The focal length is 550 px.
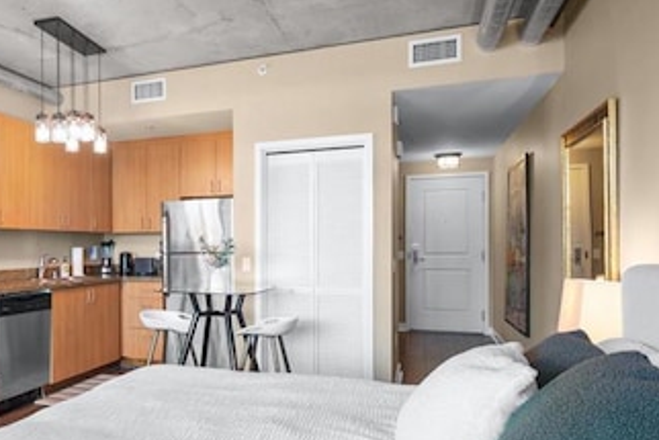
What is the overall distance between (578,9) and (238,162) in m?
2.47

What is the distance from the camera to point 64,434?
1.44m

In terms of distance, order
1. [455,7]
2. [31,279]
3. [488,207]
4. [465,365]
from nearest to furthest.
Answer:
[465,365]
[455,7]
[31,279]
[488,207]

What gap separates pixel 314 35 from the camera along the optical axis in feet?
13.8

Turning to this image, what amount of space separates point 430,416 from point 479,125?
4789 millimetres

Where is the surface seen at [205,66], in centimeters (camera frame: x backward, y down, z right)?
(-462, -130, -108)

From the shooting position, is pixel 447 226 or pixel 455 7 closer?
pixel 455 7

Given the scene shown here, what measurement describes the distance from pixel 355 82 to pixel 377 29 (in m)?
0.43

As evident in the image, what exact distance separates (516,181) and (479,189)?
7.62 feet

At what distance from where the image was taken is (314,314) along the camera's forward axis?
4.58m

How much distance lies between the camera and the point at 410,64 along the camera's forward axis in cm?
436

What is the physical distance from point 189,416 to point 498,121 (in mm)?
4680

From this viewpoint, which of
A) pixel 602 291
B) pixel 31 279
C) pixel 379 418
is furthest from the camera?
pixel 31 279

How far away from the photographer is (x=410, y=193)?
815cm

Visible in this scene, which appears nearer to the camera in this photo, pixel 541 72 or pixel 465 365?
pixel 465 365

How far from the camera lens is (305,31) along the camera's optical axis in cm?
410

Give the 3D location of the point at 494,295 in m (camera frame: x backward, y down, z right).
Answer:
(-7.49, 0.97, 1.94)

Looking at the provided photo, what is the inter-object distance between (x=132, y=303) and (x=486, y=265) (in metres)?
4.75

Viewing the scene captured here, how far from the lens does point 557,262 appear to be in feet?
13.4

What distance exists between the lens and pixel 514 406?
137cm

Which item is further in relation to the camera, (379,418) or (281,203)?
(281,203)

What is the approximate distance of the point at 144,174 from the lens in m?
5.37

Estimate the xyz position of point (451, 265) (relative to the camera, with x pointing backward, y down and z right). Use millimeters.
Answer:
(-8037, 634, 1540)
